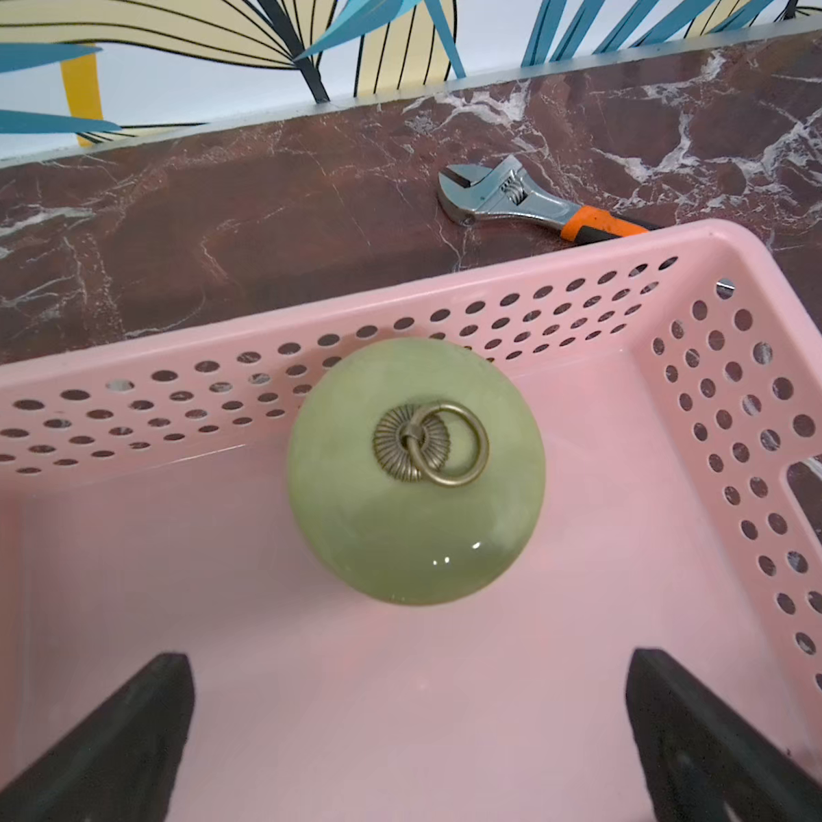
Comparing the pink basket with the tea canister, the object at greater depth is the pink basket.
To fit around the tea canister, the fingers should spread 77 mm.
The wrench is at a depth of 286 mm.
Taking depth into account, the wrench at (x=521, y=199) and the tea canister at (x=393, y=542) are 236 mm apart.
